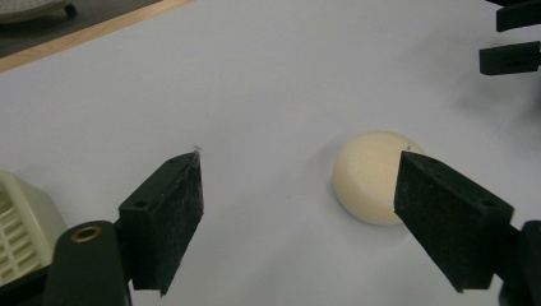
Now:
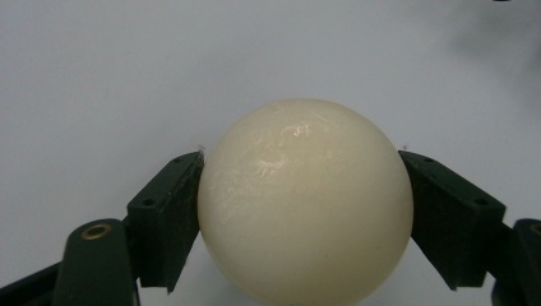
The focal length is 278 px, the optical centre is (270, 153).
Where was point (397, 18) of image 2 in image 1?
[417, 82]
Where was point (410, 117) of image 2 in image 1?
[429, 148]
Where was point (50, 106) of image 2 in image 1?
[171, 119]
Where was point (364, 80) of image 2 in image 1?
[395, 121]
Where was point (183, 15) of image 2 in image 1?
[264, 69]
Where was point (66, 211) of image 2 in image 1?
hidden
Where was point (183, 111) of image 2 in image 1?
[266, 130]
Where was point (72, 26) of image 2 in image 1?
[185, 69]
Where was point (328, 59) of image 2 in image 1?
[369, 105]
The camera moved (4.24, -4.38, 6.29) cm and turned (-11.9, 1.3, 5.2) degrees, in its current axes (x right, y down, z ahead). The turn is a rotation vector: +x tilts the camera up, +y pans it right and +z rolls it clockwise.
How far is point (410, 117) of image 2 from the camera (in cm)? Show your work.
In image 1: (429, 148)
Lens distortion: small
Corrected for the turn = (429, 148) rotated by (11.9, -1.3, -5.2) degrees = (422, 75)
Parallax in y = 75 - 117 = -42 px
Pixels from centre = 75 - 153 = -78 px
Depth = (focal length · move down - pixels from centre · move ahead) / parallax = (278 · (-4.38) - (-78) · 6.29) / (-42) = (-1217.64 - (-490.62)) / (-42) = -727.02 / (-42) = 17.3 cm
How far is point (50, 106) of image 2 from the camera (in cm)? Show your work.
In image 1: (171, 119)
Lens distortion: small
Corrected for the turn = (171, 119) rotated by (11.9, -1.3, -5.2) degrees = (154, 68)
Parallax in x = 154 - 50 = 104 px
Pixels from centre = 154 - 270 = -116 px
Depth = (focal length · move right - pixels from centre · move ahead) / parallax = (278 · 4.24 - (-116) · 6.29) / 104 = (1178.72 - (-729.64)) / 104 = 1908.36 / 104 = 18.3 cm
